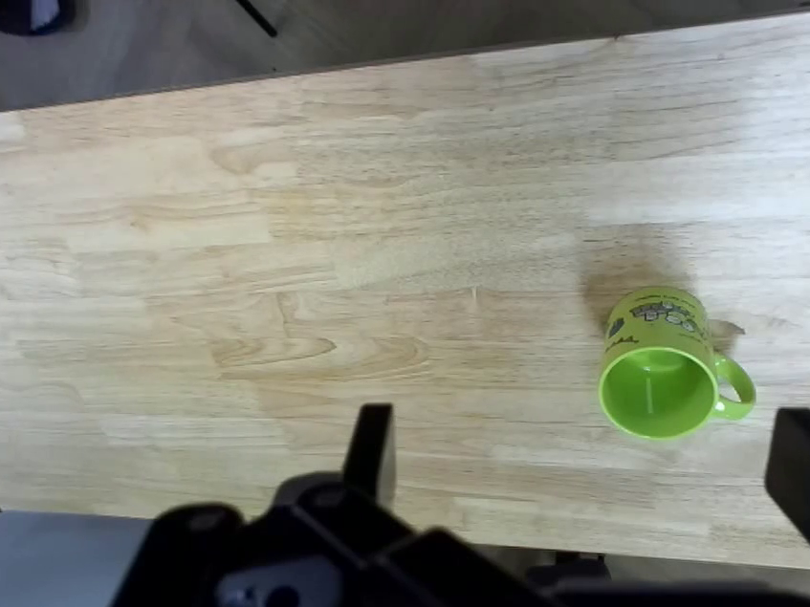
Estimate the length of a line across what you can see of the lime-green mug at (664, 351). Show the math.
Physical size ≈ 12.0 cm
Opposite edges: (646, 287), (688, 432)
Size in pixels = √((688 − 646)² + (432 − 287)²) = 151 px
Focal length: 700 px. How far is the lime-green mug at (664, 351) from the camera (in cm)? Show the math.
Distance from the camera = focal length × physical size / size in pixels = 700 × 12.0 / 151 = 55.6 cm
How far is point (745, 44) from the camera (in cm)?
46.7
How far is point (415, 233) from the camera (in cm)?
60.0
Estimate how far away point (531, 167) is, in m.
0.546
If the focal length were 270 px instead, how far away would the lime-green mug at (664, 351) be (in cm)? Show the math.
Distance from the camera = focal length × physical size / size in pixels = 270 × 12.0 / 151 = 21.5 cm
